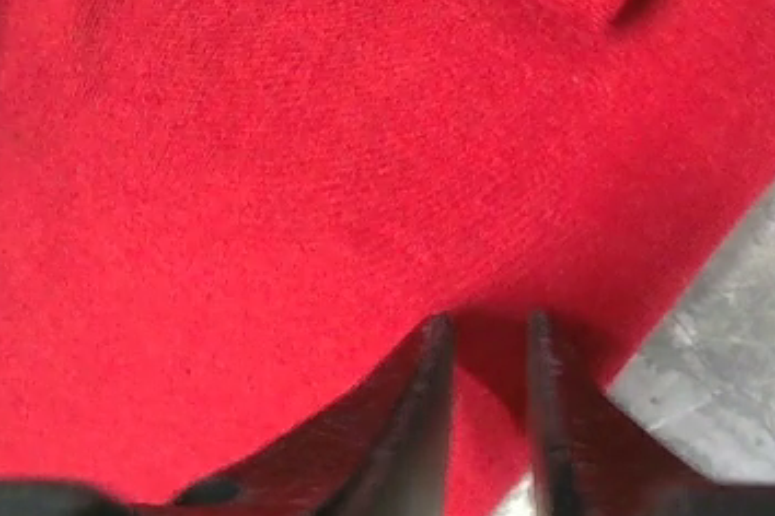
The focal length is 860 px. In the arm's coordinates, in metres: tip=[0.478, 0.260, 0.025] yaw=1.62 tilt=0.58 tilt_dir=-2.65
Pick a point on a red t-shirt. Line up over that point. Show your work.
Red t-shirt: pixel (246, 40)
Where the gripper would land: (492, 331)
Offset right in the picture: about -0.042 m
Offset up in the picture: about 0.049 m
Picture right, in the arm's axes = (cos(yaw), sin(yaw)) = (cos(1.62), sin(1.62)) = (-0.049, 0.999)
Picture up, in the arm's axes = (-sin(yaw), cos(yaw)) = (-0.999, -0.049)
Move = offset right * picture right + offset up * picture up = -0.042 * (-0.049, 0.999) + 0.049 * (-0.999, -0.049) = (-0.047, -0.044) m
Target = tip + move = (0.478, 0.260) + (-0.047, -0.044) = (0.431, 0.216) m
Distance to move = sqrt((-0.047)^2 + (-0.044)^2) = 0.064 m
Lined up before the move (within 0.02 m)? 0.064 >= 0.02, so no
